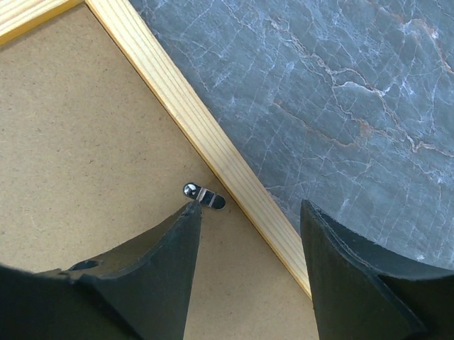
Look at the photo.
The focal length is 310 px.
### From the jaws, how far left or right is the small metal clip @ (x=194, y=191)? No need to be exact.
left: 3 cm

